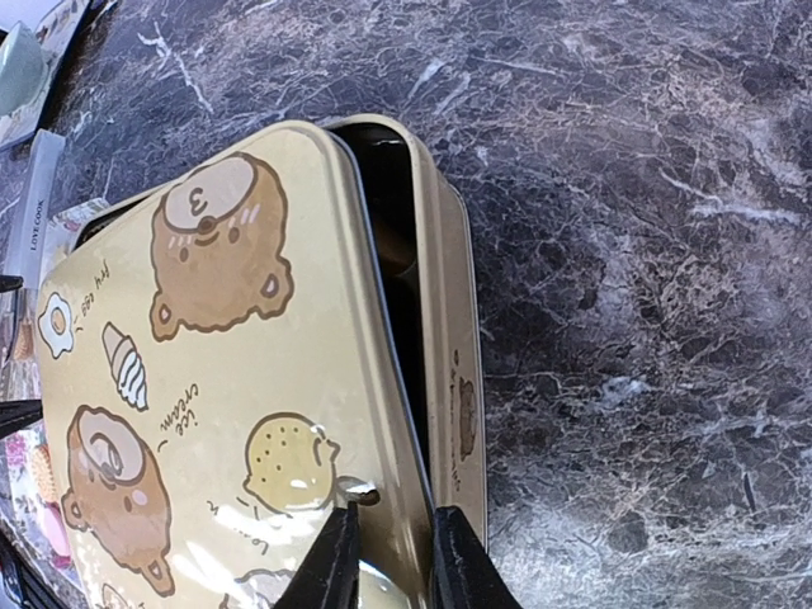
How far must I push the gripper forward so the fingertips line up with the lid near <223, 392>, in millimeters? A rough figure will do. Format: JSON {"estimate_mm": 30}
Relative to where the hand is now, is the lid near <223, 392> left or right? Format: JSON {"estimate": "left"}
